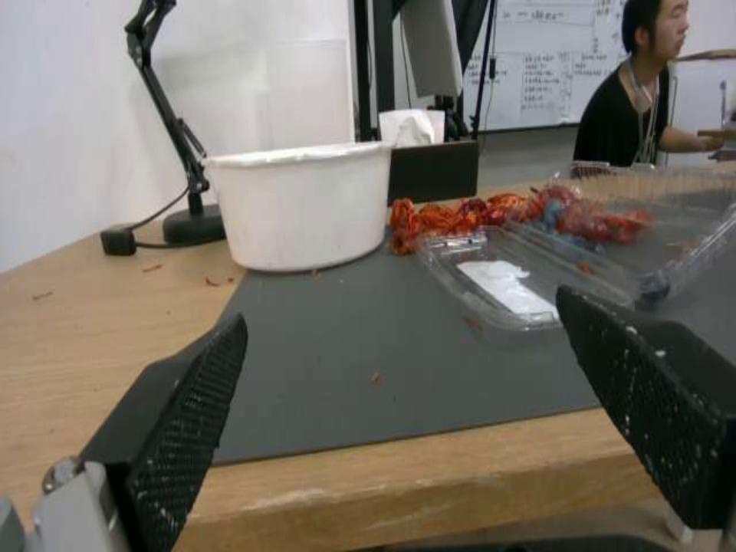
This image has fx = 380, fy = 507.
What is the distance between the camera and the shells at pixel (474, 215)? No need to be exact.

452 mm.

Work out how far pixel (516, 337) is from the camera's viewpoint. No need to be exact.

251 mm.

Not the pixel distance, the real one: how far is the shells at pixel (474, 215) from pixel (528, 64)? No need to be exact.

2493 mm.

